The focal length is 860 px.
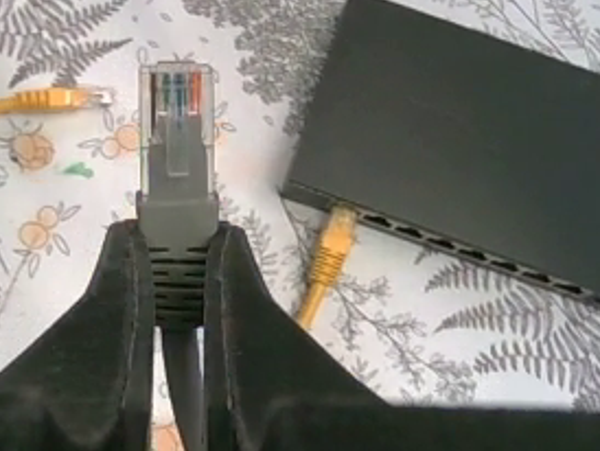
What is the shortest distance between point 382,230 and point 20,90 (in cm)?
17.7

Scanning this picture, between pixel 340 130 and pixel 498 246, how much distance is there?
8.2cm

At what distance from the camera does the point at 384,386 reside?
1.246 ft

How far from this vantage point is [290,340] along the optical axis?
96 millimetres

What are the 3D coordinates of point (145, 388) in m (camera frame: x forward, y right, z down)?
(0.081, -0.014, 0.015)

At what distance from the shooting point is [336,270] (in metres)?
0.37

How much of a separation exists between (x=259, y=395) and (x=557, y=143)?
339mm

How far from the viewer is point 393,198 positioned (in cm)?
37.4

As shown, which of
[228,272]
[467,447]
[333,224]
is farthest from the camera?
[333,224]

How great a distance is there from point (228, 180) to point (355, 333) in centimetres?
8.7

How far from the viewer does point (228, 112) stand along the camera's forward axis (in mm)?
397

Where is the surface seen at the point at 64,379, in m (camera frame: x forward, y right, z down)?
(0.082, -0.022, 0.015)

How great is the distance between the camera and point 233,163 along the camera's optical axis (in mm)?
391

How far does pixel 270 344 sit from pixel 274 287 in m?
0.29

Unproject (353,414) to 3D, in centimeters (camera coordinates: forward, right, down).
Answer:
(3.6, 0.2, 0.8)

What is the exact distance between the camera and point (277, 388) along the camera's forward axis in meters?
0.08

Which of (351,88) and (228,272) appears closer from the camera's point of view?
(228,272)

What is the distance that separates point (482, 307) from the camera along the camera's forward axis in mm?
396

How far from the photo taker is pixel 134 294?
0.11 meters

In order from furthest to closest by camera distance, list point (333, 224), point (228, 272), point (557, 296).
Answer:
1. point (557, 296)
2. point (333, 224)
3. point (228, 272)

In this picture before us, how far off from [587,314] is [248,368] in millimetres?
344
